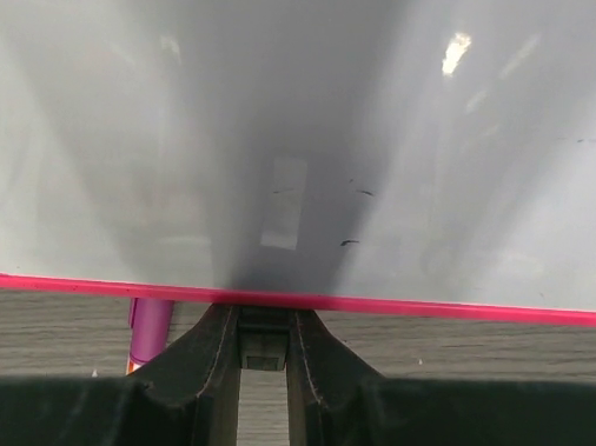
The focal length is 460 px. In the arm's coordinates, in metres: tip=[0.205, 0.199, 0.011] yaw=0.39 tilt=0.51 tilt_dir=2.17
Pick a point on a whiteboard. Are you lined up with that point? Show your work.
Whiteboard: at (384, 134)
Spot straight below the gripper: (264, 304)
Offset right in the image ≈ 0.030 m
Offset up in the image ≈ 0.058 m
Image right, in the arm's axes = (cos(yaw), sin(yaw)) = (cos(0.39), sin(0.39)) = (0.925, 0.380)
Image up, in the arm's axes = (-sin(yaw), cos(yaw)) = (-0.380, 0.925)
Move = offset right × image right + offset up × image up = 0.030 × (0.925, 0.380) + 0.058 × (-0.380, 0.925) = (0.006, 0.065) m
New position = tip + move = (0.205, 0.199) + (0.006, 0.065) = (0.211, 0.264) m
Distance to move = √(0.006² + 0.065²) = 0.065 m
Lined up (within 0.02 m)? 0.065 ≥ 0.02, so no
